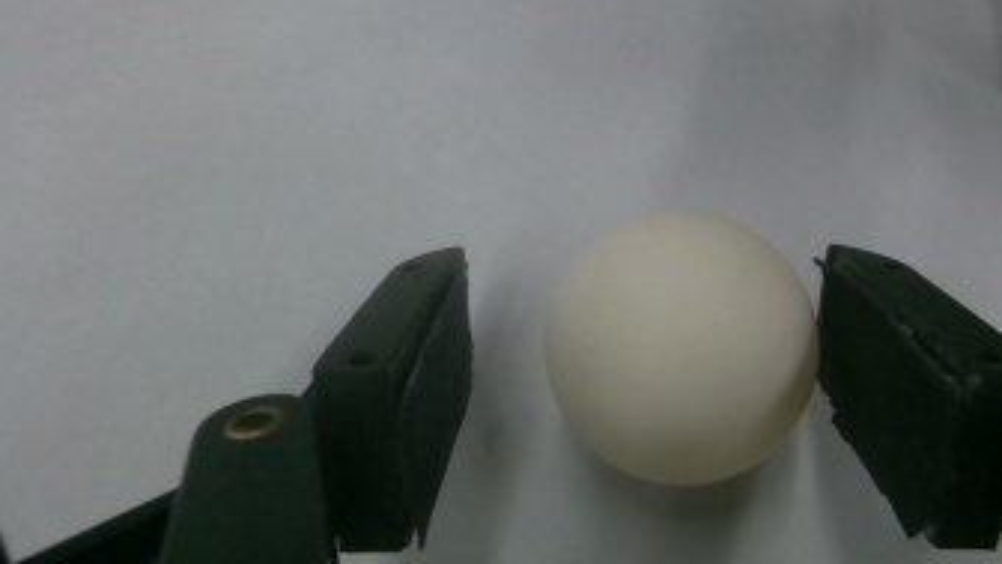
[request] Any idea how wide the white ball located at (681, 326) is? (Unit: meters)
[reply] Around 0.036 m, I'd say.
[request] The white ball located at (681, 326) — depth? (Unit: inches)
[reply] The camera is 3.2 in from the white ball located at (681, 326).
